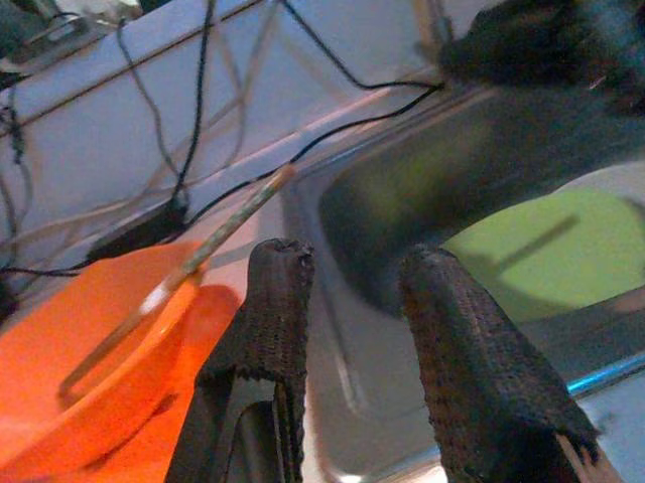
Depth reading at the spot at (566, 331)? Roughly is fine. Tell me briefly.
I'd estimate 0.17 meters.
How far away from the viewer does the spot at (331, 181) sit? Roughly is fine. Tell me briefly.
0.47 meters.
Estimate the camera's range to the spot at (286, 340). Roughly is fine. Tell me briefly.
I'd estimate 0.07 meters.
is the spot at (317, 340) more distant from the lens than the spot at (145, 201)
no
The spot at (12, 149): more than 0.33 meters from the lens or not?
yes
